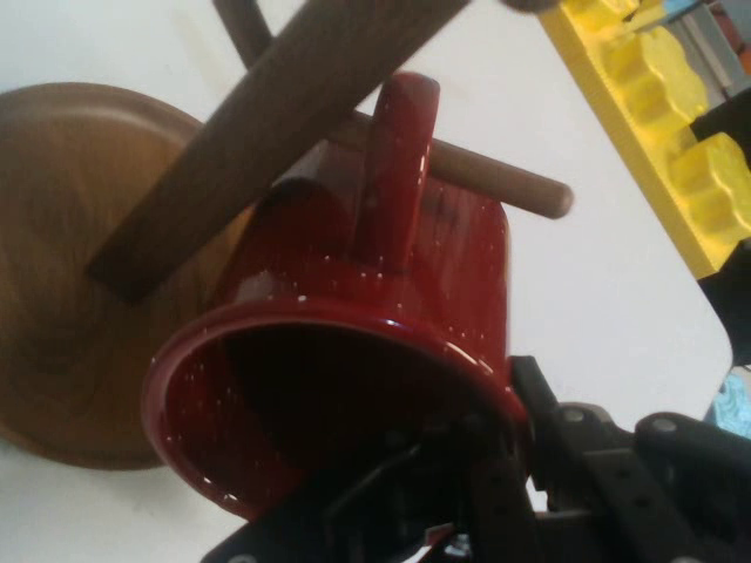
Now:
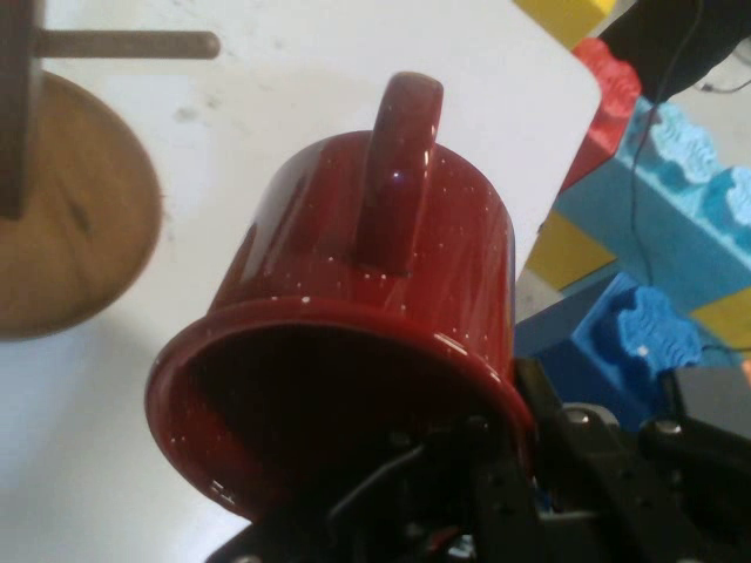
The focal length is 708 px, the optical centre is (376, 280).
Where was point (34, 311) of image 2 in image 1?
[106, 430]
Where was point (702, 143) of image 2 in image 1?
out of view
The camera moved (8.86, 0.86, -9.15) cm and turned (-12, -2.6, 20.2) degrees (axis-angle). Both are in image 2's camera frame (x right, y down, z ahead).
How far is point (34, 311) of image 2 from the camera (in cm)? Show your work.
Same point in image 1: (106, 430)
Lens distortion: small
With the camera's turn undone = (106, 430) rotated by (12, 2.6, -20.2) degrees = (190, 355)
Disparity in x = 190 - 34 = 156 px
Pixels from centre = 190 - 376 = -186 px
Depth = (focal length * move right - pixels from centre * move ahead) / disparity = (708 * 8.86 - (-186) * (-9.15)) / 156 = (6272.88 - 1701.9) / 156 = 4570.98 / 156 = 29.3 cm
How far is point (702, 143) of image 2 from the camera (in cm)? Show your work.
Same point in image 1: out of view, so can't triangulate
Estimated depth ~ 77.2 cm
